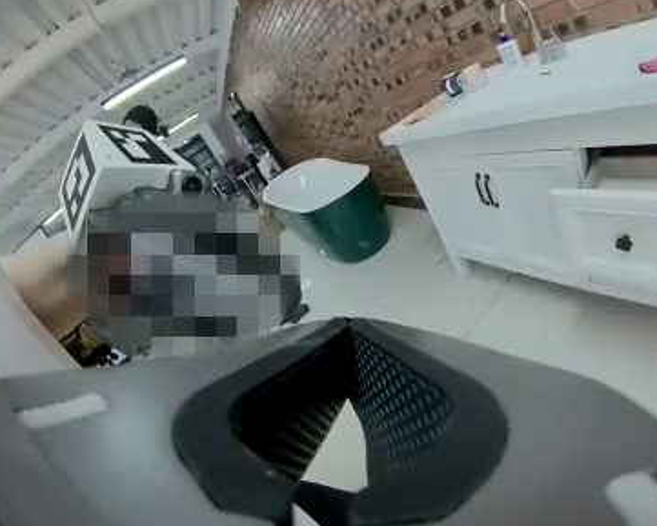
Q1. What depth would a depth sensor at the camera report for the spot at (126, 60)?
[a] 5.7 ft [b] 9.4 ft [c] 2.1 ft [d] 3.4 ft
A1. [b]

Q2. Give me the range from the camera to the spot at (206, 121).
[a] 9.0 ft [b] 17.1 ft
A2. [b]

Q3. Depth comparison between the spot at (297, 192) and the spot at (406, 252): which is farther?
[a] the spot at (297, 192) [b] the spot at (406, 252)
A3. [a]

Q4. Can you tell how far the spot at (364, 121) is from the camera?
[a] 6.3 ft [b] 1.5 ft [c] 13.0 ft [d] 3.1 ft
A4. [a]

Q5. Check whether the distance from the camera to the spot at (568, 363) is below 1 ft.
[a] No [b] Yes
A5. [a]

